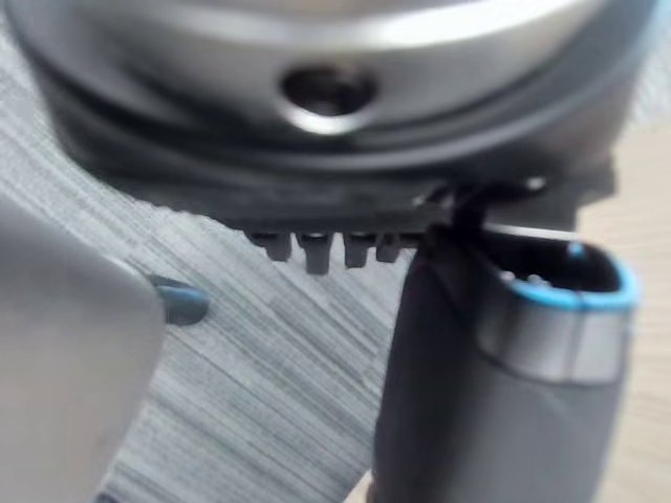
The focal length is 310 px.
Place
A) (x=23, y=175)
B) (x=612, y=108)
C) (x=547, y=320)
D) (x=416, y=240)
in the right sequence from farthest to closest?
(x=23, y=175), (x=416, y=240), (x=612, y=108), (x=547, y=320)

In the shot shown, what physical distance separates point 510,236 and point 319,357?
58.2cm

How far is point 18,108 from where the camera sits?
455 millimetres

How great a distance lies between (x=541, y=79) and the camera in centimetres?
4.8

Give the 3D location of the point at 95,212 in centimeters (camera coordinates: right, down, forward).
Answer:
(-40.1, -9.6, 48.6)

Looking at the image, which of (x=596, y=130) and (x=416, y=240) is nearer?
(x=596, y=130)

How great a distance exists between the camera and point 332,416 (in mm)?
604

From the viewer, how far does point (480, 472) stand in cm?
5.0

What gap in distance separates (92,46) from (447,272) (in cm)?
6.1

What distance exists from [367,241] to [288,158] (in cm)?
7.4

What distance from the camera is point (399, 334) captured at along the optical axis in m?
0.06

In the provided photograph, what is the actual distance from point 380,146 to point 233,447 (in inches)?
24.13

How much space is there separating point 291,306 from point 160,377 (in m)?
0.24

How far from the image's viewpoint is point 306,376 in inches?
23.29

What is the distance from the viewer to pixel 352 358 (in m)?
0.63

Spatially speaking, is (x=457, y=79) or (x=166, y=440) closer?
(x=457, y=79)

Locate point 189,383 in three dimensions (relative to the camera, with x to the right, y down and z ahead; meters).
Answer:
(-0.267, 0.181, 0.515)

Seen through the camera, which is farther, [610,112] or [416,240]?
[416,240]

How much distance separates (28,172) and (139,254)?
19.1 centimetres

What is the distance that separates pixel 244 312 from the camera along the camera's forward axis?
0.56m

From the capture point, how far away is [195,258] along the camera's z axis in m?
0.54

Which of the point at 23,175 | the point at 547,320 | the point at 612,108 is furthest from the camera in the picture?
the point at 23,175

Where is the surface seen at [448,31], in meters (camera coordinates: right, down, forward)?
(0.013, -0.033, 0.042)
